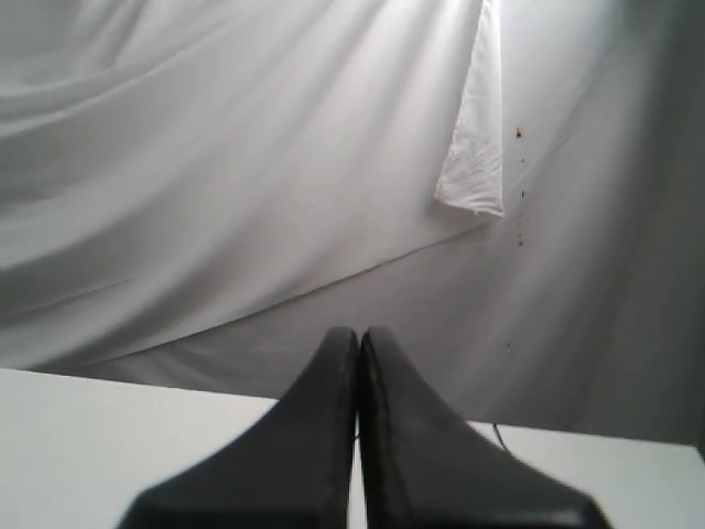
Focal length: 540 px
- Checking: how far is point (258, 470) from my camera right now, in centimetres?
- 6.1 cm
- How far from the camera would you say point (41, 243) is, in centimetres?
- 139.9 cm
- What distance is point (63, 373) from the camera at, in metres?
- 1.469 m
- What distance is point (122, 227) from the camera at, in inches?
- 53.0 in
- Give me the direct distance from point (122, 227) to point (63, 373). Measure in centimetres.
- 45.6 cm
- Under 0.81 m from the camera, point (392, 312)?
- no
